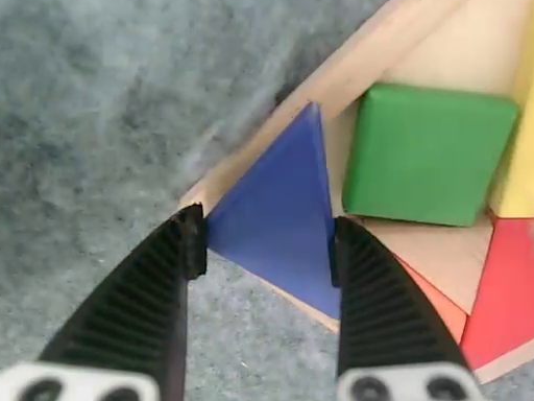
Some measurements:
[request] Width of the green square @ (427, 152) please. Give it in centimeters. Format: JSON
[reply] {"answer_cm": 3.6}
[request] Estimate the distance between the camera and the blue triangle @ (276, 204). Give it in centimeters. Format: JSON
[reply] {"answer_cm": 11.5}
[request] From the green square @ (427, 152), how far is the square wooden tray @ (412, 16)? Give it in centimeters. Format: JSON
[reply] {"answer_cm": 3.4}
[request] camera to the green square @ (427, 152) distance pls
Give it in centimeters. Format: JSON
[reply] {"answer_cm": 11.7}
[request] If I'm looking through this camera, how far away is the square wooden tray @ (412, 16)? Give it in centimeters. Format: JSON
[reply] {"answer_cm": 10.4}
